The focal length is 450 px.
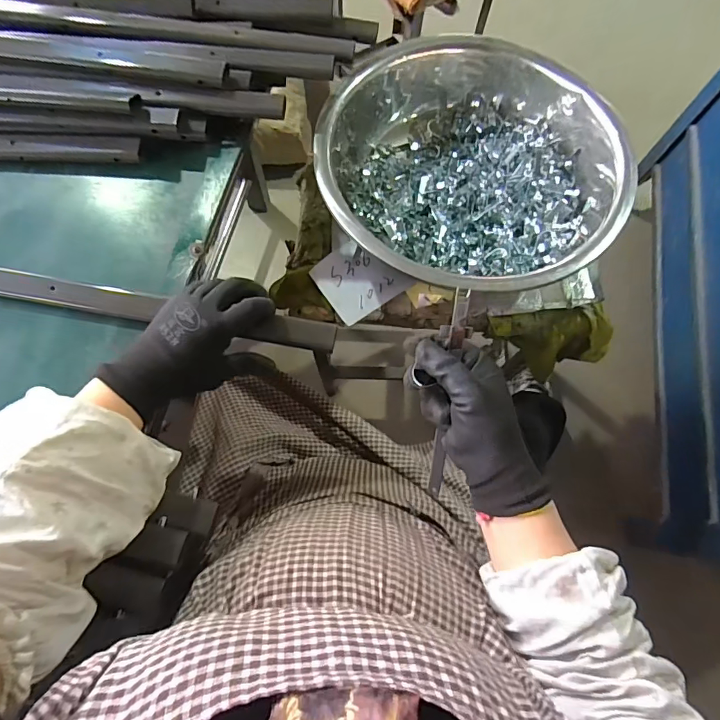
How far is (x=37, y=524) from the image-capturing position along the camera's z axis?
0.285 meters

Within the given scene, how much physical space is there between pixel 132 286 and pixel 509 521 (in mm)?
421

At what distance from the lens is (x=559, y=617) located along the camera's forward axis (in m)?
0.313

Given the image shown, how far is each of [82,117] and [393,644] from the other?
0.585 metres

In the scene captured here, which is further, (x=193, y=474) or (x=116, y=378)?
(x=193, y=474)

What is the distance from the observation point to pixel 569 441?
3.777 feet

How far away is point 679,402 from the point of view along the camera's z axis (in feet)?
3.088

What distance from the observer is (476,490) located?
361 mm

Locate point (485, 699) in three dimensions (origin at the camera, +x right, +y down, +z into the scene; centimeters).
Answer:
(5.4, 14.7, 19.4)

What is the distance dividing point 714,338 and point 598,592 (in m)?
0.797

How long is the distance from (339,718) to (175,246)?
444 millimetres

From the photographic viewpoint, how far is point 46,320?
1.450 ft

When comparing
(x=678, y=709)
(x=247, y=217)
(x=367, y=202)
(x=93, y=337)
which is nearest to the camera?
(x=678, y=709)

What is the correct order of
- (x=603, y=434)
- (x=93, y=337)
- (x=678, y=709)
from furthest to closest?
(x=603, y=434) → (x=93, y=337) → (x=678, y=709)

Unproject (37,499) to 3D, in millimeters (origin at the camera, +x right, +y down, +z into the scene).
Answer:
(-211, 91, 293)

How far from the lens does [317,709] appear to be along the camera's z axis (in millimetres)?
166

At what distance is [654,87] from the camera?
180.7 centimetres

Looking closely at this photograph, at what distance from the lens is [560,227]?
570 mm

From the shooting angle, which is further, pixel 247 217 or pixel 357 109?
pixel 247 217

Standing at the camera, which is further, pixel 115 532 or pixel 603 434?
pixel 603 434

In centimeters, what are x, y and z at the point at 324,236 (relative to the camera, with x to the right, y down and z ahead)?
(-4.9, -17.1, 62.1)

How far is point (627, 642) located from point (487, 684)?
0.164 meters

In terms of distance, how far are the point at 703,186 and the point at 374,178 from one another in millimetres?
839
